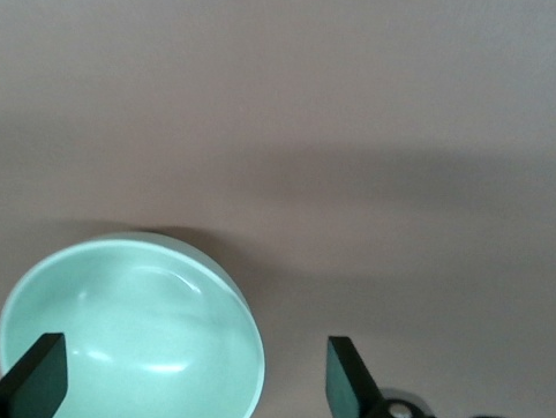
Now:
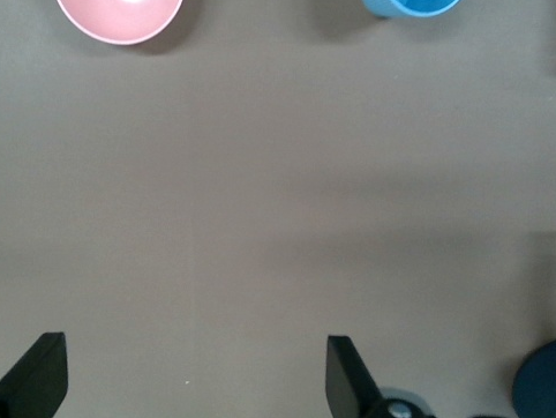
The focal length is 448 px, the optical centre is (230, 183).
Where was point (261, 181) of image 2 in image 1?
[372, 193]
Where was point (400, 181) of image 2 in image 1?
out of view
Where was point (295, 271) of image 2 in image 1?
[410, 377]
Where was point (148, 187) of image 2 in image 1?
[129, 180]
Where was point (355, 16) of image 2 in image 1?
out of view
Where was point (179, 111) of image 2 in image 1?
[213, 16]
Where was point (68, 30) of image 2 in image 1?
out of view
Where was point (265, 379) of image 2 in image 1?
out of view
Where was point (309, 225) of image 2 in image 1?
[457, 293]
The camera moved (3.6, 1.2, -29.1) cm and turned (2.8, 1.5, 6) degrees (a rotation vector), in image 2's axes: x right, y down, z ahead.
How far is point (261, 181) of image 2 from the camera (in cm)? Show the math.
In image 1: (372, 193)
Lens distortion: small
Corrected for the turn = (372, 193) rotated by (-2.8, -1.5, -6) degrees = (361, 201)
Shift in x = 361 - 261 = 100 px
Pixels from centre = 361 - 230 = 131 px
Depth = (focal length * move right - pixels from centre * move ahead) / shift = (448 * 3.6 - 131 * (-29.1)) / 100 = (1612.8 - (-3812.1)) / 100 = 5424.9 / 100 = 54.2 cm
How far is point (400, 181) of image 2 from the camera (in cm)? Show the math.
In image 1: out of view, so can't triangulate
Depth ~ 54.5 cm
